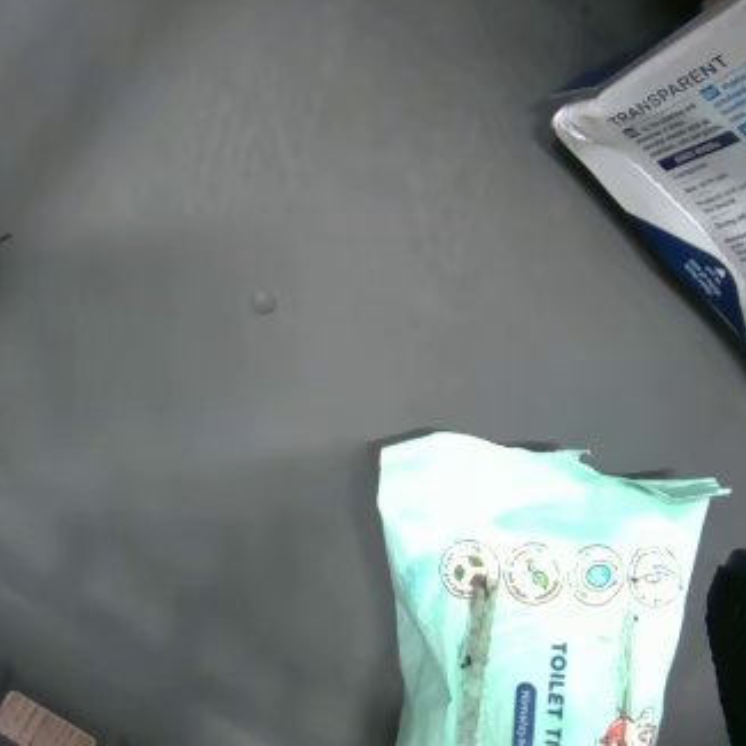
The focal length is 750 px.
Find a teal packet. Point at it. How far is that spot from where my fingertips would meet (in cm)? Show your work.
Where the fingertips would meet: at (325, 598), depth: about 9.5 cm
Teal packet: at (540, 547), depth: about 18.1 cm
Forward = object depth - fingertip depth = 18.1 - 9.5 = 8.6 cm
Right of the fingertips: about 5.1 cm
Down from the fingertips: about 1.8 cm
Total distance = sqrt(forward^2 + right^2 + down^2) = sqrt(8.6^2 + 5.1^2 + 1.8^2) = 10.2 cm
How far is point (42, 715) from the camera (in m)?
0.193
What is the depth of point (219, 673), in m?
0.201
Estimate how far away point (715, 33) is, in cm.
13.4
